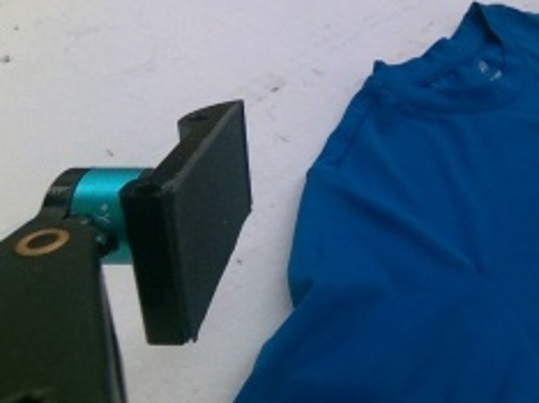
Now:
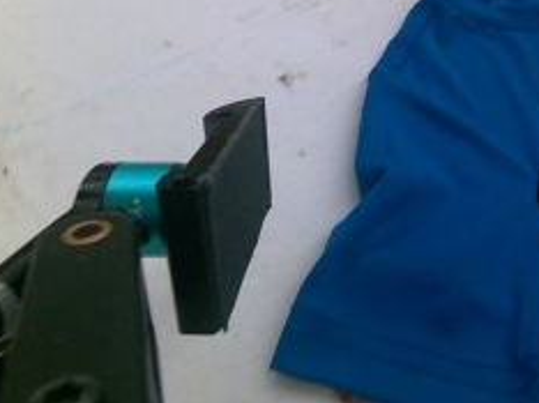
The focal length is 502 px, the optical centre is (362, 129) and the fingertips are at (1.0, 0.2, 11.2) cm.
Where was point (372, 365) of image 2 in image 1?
out of view
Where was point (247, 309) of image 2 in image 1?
out of view
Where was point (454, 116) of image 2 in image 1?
[391, 211]
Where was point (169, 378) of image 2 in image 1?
out of view
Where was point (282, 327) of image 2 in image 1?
out of view
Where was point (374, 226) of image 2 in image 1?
[304, 340]
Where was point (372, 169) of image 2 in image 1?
[301, 280]
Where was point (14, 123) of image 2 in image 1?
out of view
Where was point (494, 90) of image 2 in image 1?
[433, 178]
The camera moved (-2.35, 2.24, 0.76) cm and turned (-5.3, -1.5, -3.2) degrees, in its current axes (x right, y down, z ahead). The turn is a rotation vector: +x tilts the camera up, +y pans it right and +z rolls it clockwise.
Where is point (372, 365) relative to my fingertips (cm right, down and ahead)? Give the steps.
In image 1: out of view, so can't triangulate
Estimated depth: about 15.2 cm
Right of the camera = (x - centre x) * depth / focal length = (372 - 362) * 15.2 / 502 = 0.3 cm
Down from the camera = (y - centre y) * depth / focal length = (365 - 129) * 15.2 / 502 = 7.1 cm
Offset = (right, down, depth) - fingertips = (0.3, 7.1, 15.2) - (1.0, 0.2, 11.2) = (-0.7, 6.9, 4.0) cm
Between the fingers? no
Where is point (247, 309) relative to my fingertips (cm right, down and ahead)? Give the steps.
In image 1: out of view, so can't triangulate
Estimated depth: about 15.8 cm
Right of the camera = (x - centre x) * depth / focal length = (247 - 362) * 15.8 / 502 = -3.6 cm
Down from the camera = (y - centre y) * depth / focal length = (309 - 129) * 15.8 / 502 = 5.7 cm
Offset = (right, down, depth) - fingertips = (-3.6, 5.7, 15.8) - (1.0, 0.2, 11.2) = (-4.6, 5.5, 4.6) cm
Between the fingers? no
